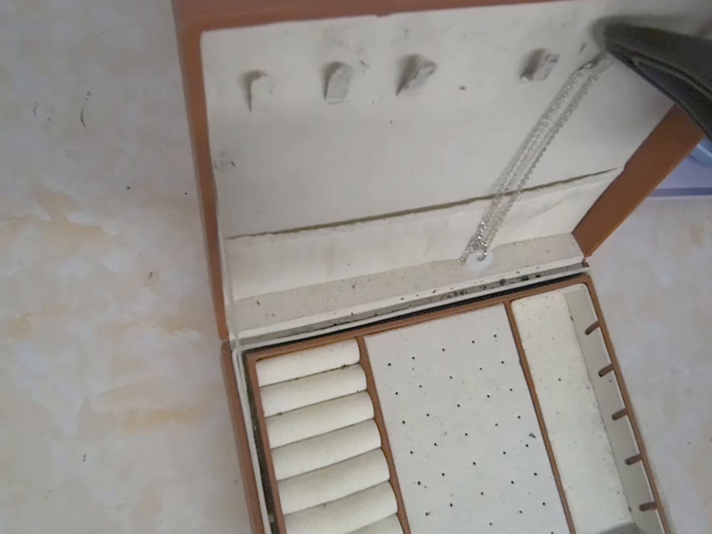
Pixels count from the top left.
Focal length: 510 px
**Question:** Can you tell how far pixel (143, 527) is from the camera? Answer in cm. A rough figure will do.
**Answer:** 28 centimetres

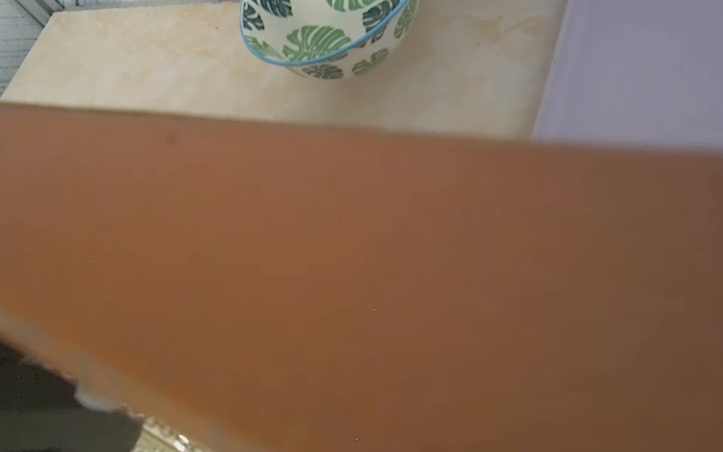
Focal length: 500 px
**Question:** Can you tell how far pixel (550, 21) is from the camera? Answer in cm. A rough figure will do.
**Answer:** 30 centimetres

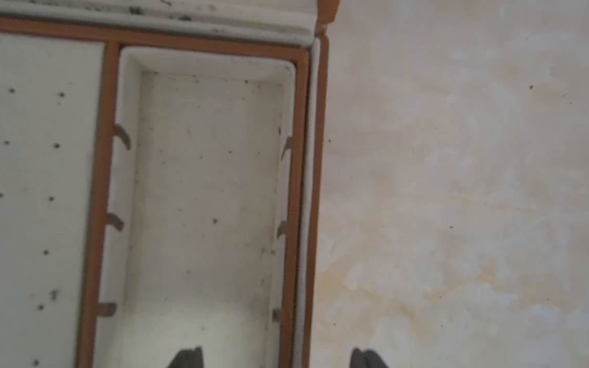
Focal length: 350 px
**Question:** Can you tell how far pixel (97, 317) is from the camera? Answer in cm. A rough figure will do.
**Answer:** 10 centimetres

